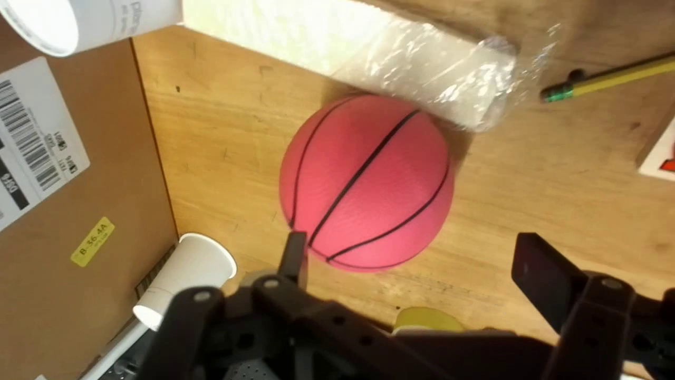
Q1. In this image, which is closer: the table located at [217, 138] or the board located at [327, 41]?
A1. the board

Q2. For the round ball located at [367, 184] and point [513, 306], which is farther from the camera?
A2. point [513, 306]

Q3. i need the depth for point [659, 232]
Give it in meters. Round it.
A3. 0.28 m

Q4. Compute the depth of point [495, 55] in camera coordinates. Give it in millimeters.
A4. 227 mm

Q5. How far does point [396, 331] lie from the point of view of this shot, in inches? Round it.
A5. 17 in

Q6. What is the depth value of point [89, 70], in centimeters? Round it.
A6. 31 cm

